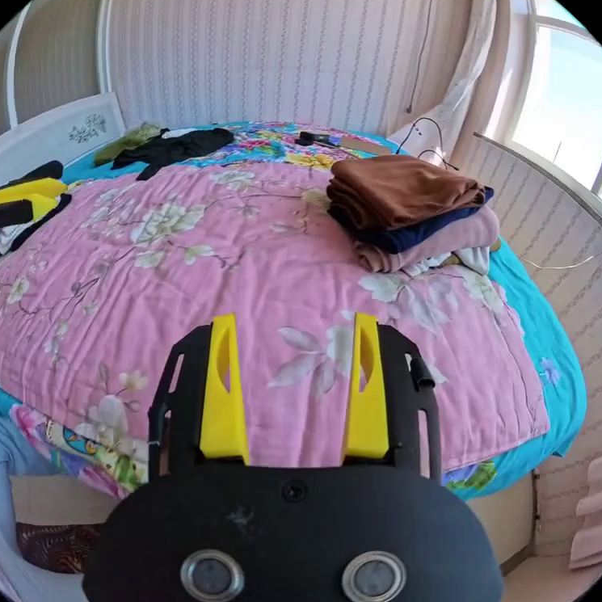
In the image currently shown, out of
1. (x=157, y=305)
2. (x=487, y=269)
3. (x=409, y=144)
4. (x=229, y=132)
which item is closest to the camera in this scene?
(x=157, y=305)

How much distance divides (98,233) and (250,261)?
498 mm

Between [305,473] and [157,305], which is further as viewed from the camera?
[157,305]

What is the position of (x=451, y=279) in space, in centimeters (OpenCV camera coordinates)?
(34.1, -5.3, 44.8)

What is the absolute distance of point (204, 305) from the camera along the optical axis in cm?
33.3

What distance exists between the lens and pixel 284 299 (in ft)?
1.175

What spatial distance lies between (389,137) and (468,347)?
192.5cm

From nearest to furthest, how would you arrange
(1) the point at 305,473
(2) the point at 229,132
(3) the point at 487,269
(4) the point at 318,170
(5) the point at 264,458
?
(1) the point at 305,473, (5) the point at 264,458, (3) the point at 487,269, (4) the point at 318,170, (2) the point at 229,132

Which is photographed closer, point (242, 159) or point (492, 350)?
point (492, 350)

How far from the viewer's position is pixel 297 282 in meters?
0.385

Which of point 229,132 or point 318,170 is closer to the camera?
point 318,170

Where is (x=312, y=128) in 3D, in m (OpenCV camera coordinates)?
(0.092, -1.318, 1.456)

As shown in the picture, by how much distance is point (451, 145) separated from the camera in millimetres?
1363

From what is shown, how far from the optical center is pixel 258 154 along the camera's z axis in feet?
2.997

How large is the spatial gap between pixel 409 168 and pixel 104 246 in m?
0.808

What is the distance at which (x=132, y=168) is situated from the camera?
0.810 m

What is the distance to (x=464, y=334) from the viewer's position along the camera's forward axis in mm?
347

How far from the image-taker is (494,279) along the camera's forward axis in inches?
19.22

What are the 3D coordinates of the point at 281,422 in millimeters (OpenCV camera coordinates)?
(-22, 141, 240)

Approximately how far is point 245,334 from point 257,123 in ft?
6.504

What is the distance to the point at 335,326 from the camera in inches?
13.40

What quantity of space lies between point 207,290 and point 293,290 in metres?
0.143

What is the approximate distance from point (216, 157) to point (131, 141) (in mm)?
850
